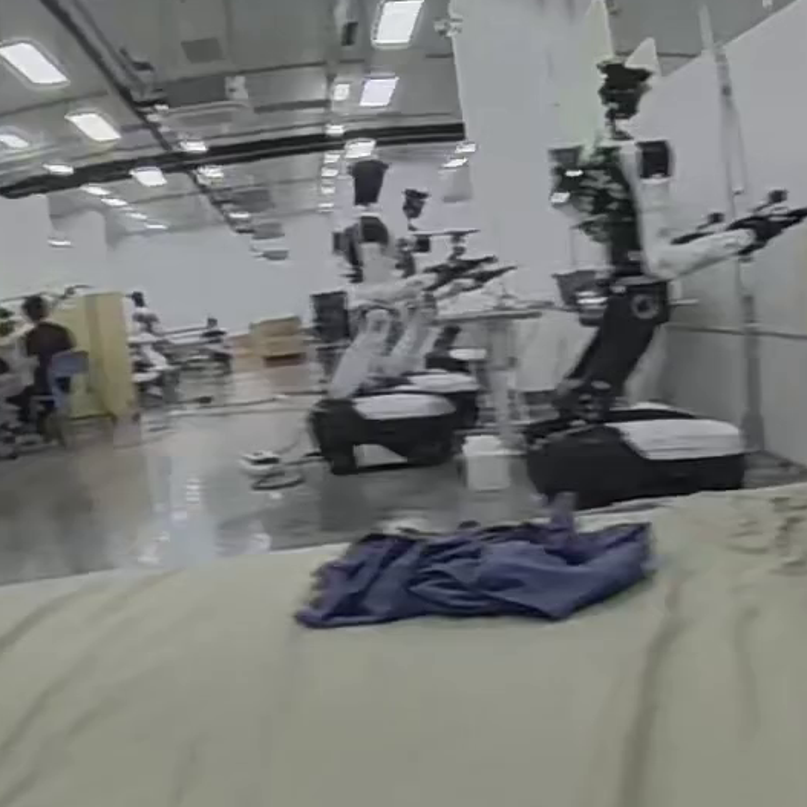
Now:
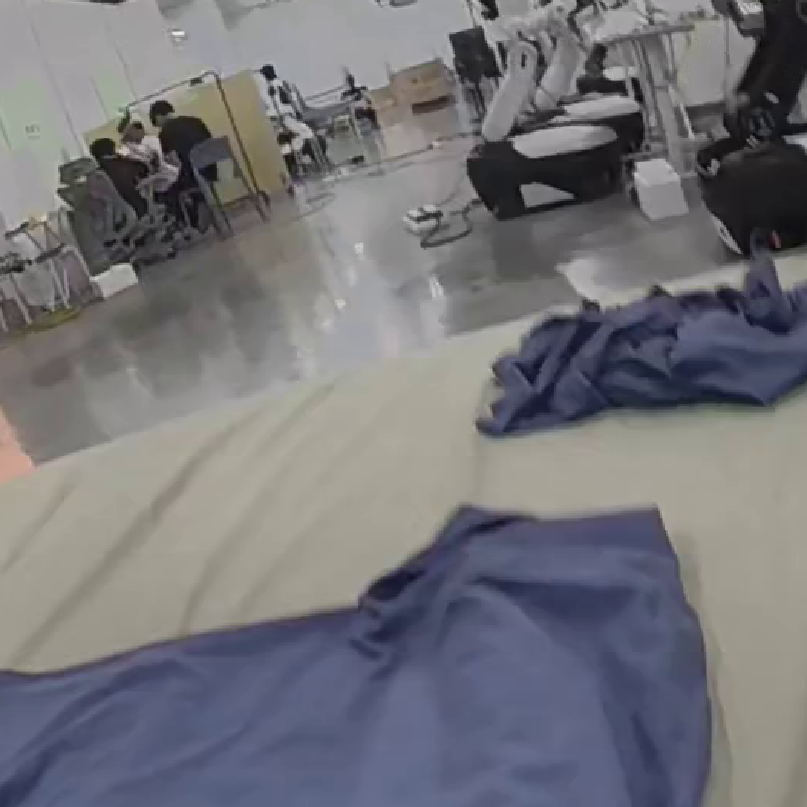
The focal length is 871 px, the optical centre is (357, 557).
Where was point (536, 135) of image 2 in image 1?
[379, 399]
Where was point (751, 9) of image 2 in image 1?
[593, 302]
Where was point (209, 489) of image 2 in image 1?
[32, 645]
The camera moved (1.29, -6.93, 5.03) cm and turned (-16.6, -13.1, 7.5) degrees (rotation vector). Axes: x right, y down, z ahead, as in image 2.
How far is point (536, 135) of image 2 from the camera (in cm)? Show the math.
Match in image 1: (379, 399)
Lens distortion: too large to triangulate
Estimated depth ≈ 366.6 cm
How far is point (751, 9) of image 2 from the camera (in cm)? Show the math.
Match in image 1: (593, 302)
Lens distortion: too large to triangulate
Estimated depth ≈ 201.5 cm
